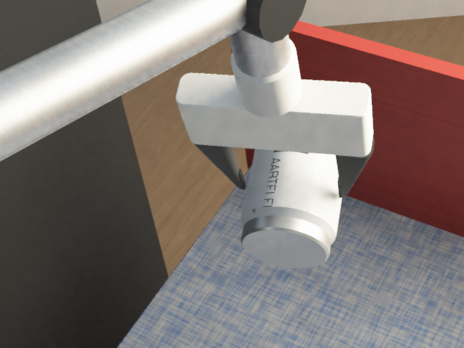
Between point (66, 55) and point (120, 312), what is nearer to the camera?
point (66, 55)

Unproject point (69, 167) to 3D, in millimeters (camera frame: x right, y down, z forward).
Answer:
(-239, -9, 1409)

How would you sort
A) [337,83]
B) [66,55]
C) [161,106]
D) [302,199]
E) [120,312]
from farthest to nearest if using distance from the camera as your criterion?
[161,106], [120,312], [302,199], [337,83], [66,55]

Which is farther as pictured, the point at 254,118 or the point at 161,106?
the point at 161,106

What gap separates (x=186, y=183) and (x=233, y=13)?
194.0cm

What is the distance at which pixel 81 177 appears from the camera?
144.6 centimetres

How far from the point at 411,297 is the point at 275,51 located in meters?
0.618

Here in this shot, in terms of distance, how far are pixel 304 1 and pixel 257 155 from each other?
25.5 cm

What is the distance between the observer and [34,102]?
498 millimetres

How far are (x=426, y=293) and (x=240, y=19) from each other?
68.5 centimetres

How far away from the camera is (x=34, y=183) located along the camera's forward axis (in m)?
1.346

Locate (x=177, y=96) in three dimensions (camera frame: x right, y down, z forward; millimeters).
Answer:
(-42, -59, 740)

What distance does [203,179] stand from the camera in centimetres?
252.7

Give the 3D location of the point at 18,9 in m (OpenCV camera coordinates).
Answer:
(-0.267, -0.206, 1.200)

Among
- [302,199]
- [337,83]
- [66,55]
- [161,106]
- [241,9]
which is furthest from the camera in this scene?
[161,106]

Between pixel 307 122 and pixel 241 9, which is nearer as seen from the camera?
pixel 241 9

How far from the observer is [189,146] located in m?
2.613

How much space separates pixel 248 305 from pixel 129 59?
28.15 inches

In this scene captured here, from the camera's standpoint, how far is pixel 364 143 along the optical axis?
2.419 feet

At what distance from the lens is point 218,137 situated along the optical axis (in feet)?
2.519

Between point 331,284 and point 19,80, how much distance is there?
2.560 feet

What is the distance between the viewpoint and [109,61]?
0.529 m

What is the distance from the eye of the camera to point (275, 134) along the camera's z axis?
0.748 meters
